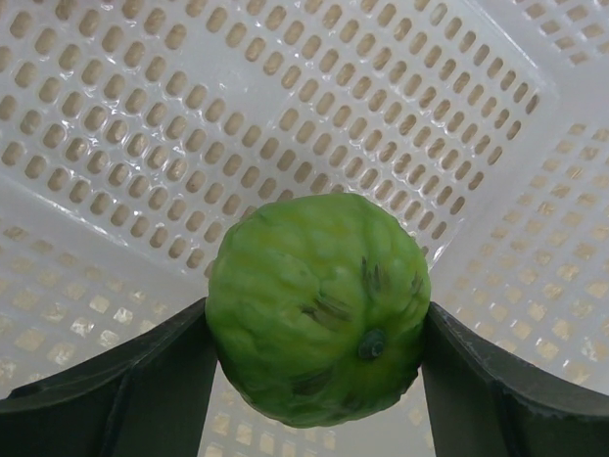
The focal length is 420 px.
Tell me how far into the scene the round bumpy green fruit at (317,306) sits, measured from the camera. 104mm
